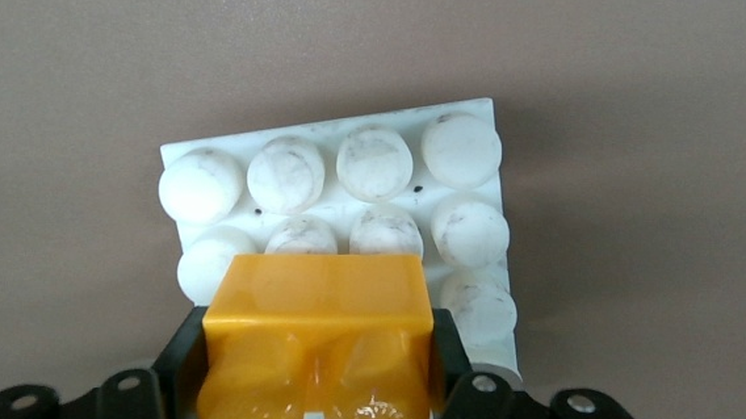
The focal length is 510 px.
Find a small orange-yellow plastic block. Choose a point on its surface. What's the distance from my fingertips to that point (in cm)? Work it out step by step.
Where the fingertips would meet: at (321, 332), depth ≈ 16.4 cm
Small orange-yellow plastic block: at (325, 334), depth ≈ 13.4 cm
Ahead = object depth - fingertip depth = 13.4 - 16.4 = -3.0 cm
Right of the fingertips ≈ 0.3 cm
Down from the fingertips ≈ -1.1 cm
Total distance = sqrt(ahead^2 + right^2 + down^2) = sqrt((-3.0)^2 + 0.3^2 + (-1.1)^2) = 3.2 cm
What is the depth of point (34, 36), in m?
0.194
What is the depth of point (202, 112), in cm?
20.0
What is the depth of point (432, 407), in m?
0.129
